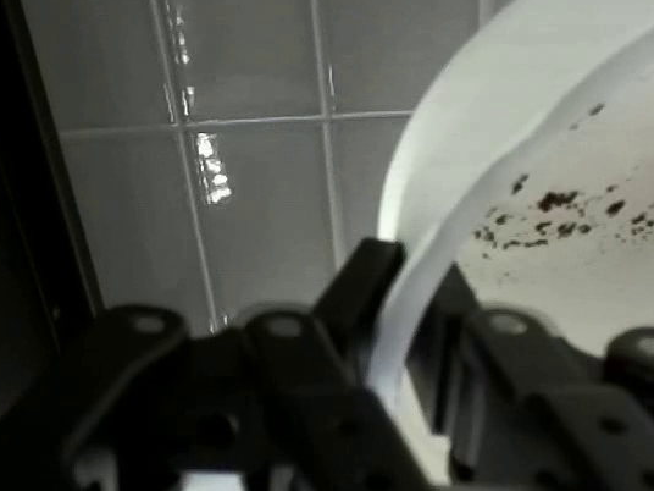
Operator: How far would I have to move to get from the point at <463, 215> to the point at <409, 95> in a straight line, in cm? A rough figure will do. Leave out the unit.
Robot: 46
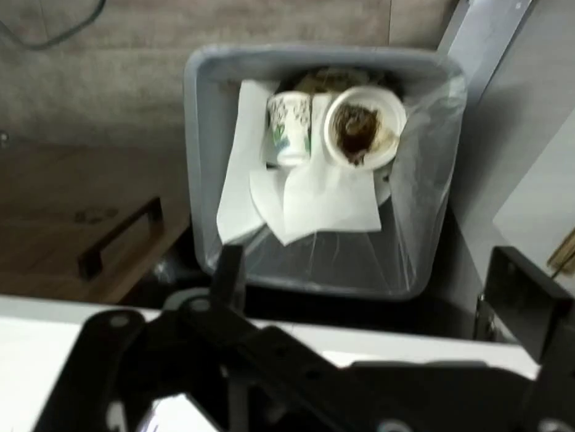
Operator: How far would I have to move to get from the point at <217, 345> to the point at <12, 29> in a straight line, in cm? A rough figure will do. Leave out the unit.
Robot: 165
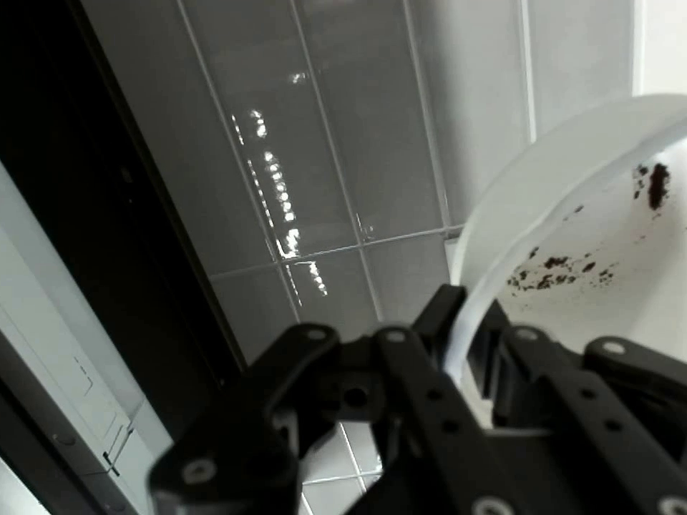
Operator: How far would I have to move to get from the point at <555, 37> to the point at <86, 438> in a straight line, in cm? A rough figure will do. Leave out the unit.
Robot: 53
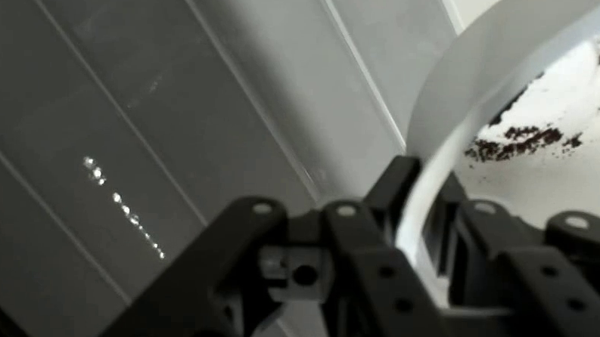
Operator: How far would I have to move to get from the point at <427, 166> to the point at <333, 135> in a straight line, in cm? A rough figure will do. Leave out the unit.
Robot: 40
